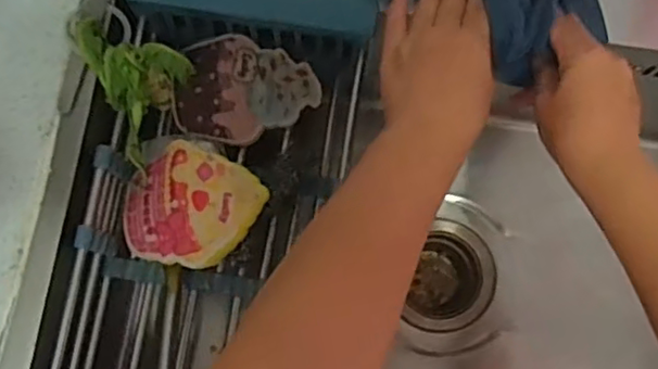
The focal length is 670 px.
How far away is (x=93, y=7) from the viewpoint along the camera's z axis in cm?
51.4

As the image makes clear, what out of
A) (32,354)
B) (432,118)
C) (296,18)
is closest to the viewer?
(432,118)

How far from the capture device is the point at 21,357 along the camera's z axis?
18.42 inches

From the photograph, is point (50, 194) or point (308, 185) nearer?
point (50, 194)

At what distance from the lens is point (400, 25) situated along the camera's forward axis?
483 mm

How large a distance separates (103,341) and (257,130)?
0.697 feet

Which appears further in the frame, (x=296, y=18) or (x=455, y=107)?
(x=296, y=18)

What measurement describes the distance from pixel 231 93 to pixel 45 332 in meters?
0.229

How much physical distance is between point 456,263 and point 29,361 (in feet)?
1.385

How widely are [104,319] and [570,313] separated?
439 millimetres

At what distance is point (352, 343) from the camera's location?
0.316m

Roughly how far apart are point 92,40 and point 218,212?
154 millimetres

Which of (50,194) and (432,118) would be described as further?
(50,194)

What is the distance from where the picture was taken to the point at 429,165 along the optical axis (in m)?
0.403

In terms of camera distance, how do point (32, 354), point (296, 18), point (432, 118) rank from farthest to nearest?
point (296, 18), point (32, 354), point (432, 118)

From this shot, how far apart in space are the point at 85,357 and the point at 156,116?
0.205 meters

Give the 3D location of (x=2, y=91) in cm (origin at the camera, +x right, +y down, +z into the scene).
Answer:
(-24.2, -6.9, 50.1)

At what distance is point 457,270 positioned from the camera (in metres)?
0.712

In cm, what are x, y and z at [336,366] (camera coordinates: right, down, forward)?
(0.3, 8.1, 30.2)

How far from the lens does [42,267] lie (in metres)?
0.479

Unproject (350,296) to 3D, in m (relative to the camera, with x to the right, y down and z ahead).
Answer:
(0.010, 0.055, 0.328)

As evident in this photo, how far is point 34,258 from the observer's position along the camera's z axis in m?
0.480

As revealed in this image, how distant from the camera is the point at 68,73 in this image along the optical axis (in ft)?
1.656
